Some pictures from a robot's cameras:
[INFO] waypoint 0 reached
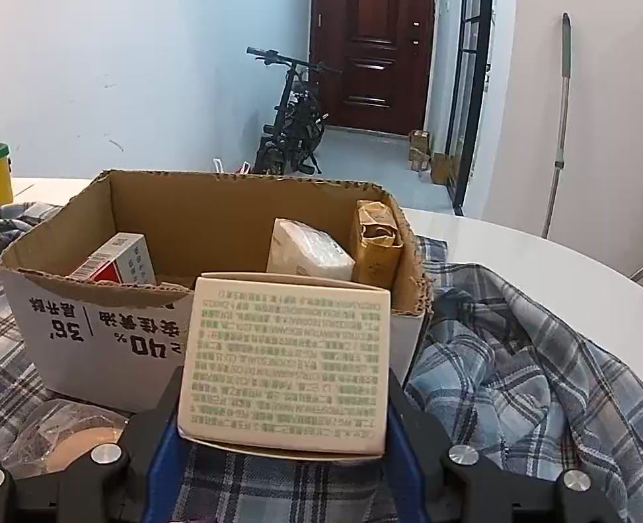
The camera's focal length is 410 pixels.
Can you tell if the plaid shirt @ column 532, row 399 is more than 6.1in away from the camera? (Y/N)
Y

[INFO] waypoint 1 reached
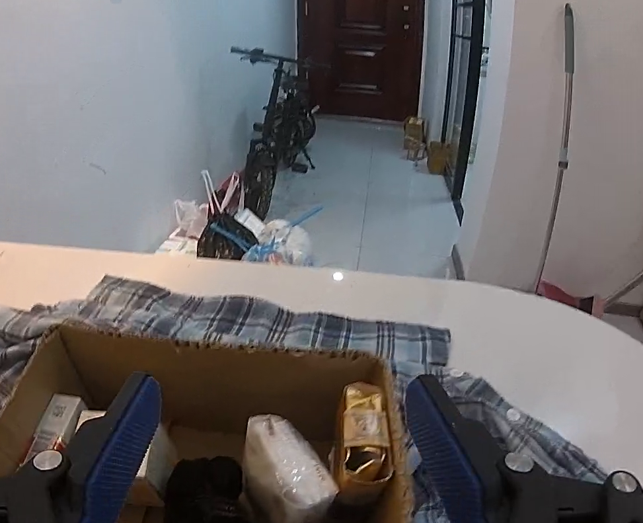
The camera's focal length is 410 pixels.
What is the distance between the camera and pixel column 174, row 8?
53.7in

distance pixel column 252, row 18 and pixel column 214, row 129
38.2in

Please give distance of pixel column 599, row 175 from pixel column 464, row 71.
51.7in

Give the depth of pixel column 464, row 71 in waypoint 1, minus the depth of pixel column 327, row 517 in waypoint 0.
80.7in

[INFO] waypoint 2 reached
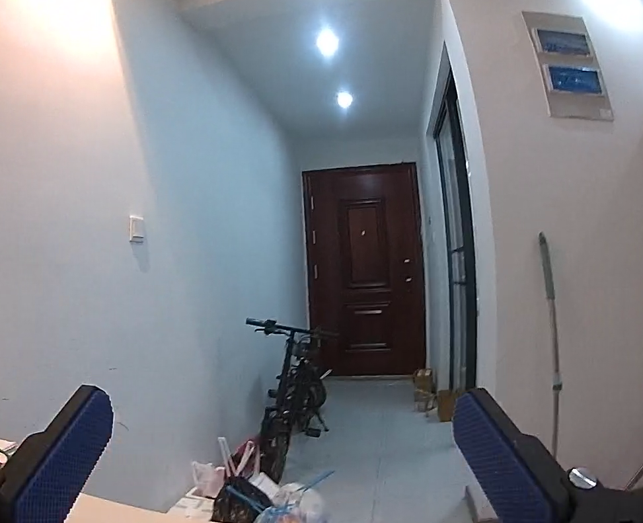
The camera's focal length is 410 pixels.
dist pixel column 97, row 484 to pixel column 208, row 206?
55.9in

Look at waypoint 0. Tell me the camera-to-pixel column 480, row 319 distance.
11.3in

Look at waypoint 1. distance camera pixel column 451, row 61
100.7in

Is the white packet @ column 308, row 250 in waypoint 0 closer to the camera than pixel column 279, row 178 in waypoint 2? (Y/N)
Y

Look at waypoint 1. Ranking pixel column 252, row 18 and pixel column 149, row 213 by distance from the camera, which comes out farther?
pixel column 252, row 18

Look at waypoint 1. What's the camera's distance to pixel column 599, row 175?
48.1in

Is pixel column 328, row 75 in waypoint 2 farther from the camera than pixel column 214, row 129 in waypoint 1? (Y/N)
Y

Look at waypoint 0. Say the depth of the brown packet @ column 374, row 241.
8.3in

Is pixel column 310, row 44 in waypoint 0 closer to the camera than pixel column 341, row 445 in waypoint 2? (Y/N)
N

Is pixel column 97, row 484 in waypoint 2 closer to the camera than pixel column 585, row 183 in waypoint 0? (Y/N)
Y

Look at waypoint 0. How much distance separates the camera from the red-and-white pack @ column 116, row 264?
9.0in

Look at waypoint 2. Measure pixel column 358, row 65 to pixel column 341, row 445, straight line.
99.3in

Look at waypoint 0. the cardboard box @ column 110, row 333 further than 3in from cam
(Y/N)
Y

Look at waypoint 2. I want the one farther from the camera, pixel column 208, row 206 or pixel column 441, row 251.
pixel column 441, row 251

